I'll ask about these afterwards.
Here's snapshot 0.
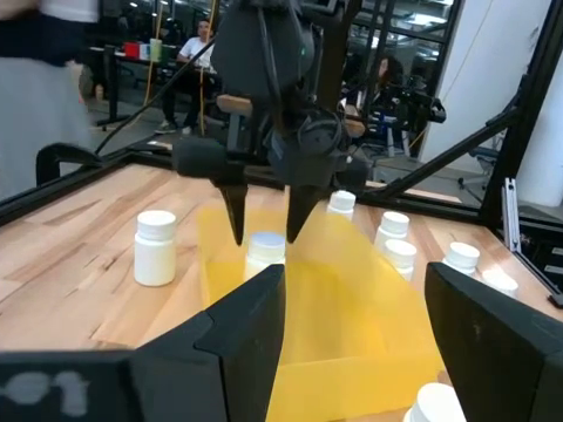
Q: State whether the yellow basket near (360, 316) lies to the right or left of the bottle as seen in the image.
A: right
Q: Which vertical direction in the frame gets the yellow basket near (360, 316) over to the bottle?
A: up
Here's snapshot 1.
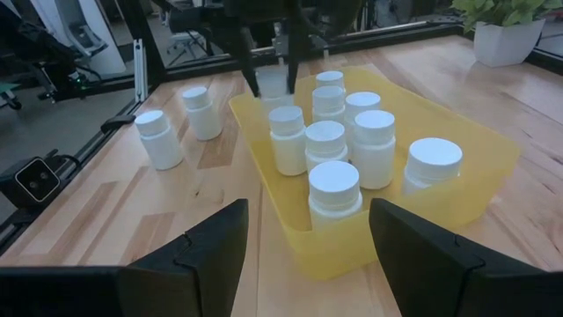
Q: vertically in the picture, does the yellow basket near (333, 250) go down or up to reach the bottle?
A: up
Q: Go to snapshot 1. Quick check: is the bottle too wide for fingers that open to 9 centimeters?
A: no
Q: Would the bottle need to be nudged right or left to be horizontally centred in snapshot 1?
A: left
